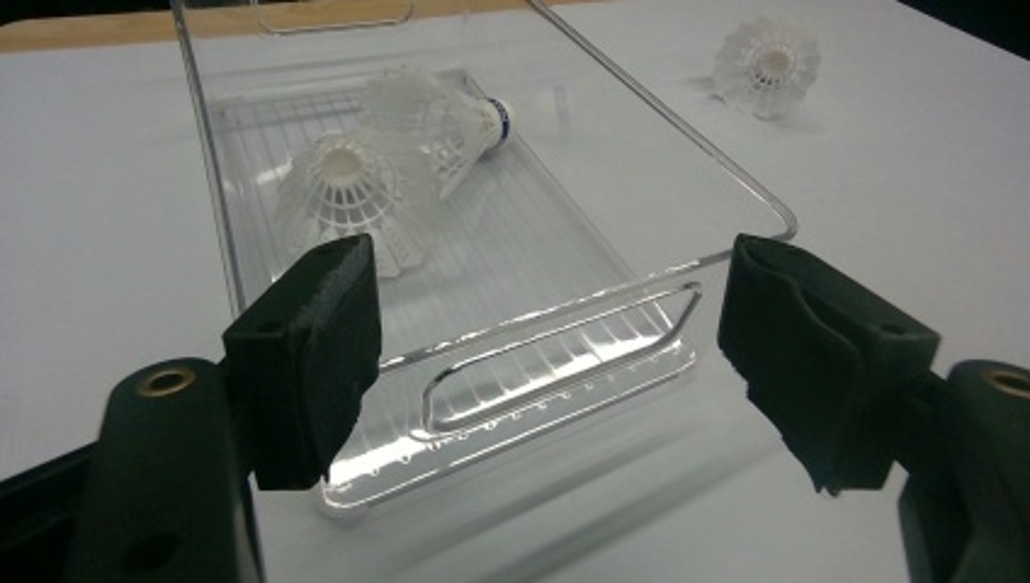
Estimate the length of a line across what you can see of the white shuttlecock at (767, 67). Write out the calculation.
Physical span ≈ 6.0 cm
Edges: (724, 46), (807, 87)
Span in pixels = √((807 − 724)² + (87 − 46)²) = 93 px
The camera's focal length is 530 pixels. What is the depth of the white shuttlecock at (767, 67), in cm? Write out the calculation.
Distance = focal length × physical span ÷ span in pixels = 530 × 6.0 ÷ 93 = 34.2 cm
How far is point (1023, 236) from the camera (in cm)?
30.7
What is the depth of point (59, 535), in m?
0.061
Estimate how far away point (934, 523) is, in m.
0.062
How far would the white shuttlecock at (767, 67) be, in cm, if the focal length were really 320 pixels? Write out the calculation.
Distance = focal length × physical span ÷ span in pixels = 320 × 6.0 ÷ 93 = 20.6 cm
